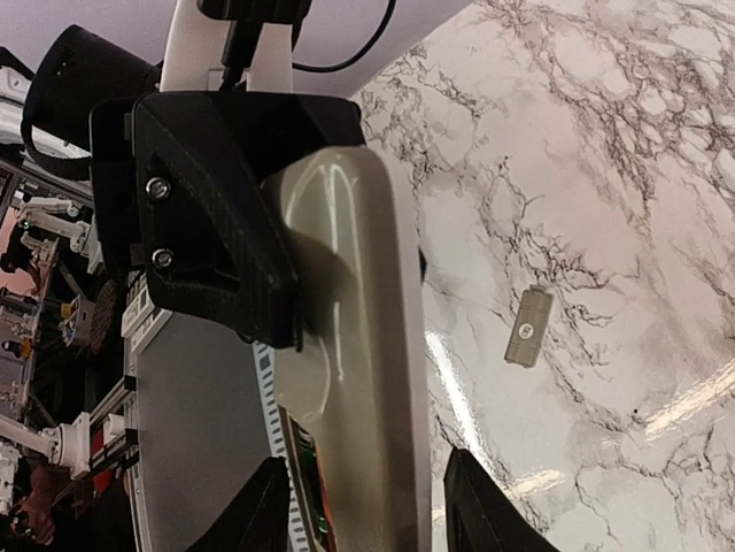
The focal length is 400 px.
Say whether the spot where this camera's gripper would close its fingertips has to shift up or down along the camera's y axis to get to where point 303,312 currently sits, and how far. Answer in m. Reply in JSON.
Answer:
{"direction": "up", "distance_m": 0.044}

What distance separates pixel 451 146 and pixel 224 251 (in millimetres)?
313

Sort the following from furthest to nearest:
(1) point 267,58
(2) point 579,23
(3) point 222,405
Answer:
(3) point 222,405 → (2) point 579,23 → (1) point 267,58

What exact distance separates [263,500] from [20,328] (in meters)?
3.358

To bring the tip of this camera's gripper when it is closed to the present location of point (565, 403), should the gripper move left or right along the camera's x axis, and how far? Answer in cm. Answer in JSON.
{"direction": "right", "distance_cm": 14.0}

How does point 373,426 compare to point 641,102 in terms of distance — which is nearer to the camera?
point 373,426

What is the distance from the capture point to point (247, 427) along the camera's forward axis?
428mm

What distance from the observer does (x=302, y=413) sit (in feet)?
0.260

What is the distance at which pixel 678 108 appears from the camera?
23.2 cm

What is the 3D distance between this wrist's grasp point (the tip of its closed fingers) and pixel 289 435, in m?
0.022

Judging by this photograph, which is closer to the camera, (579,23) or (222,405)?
(579,23)

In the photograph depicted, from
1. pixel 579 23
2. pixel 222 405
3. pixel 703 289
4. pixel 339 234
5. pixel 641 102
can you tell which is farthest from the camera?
pixel 222 405

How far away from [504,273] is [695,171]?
0.178m

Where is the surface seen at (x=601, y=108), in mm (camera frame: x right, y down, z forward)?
(210, -142, 279)

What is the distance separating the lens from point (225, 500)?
0.412 metres

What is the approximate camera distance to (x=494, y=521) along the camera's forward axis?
0.061 m

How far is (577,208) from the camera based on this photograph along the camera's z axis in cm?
27.4

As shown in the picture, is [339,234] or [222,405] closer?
[339,234]

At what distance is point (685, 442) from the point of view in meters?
0.175

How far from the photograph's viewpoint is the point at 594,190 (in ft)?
0.879

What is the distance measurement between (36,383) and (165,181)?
3.477 m

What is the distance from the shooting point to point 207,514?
1.401ft

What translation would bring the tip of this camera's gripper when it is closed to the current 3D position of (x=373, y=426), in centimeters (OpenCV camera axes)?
(0.0, -2.4, -2.6)

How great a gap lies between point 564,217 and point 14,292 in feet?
12.480

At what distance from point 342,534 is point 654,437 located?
228 millimetres

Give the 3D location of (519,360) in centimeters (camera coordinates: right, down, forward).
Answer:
(11.8, 6.4, 26.9)

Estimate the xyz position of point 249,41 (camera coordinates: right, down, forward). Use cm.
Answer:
(-3.6, -7.5, 11.1)
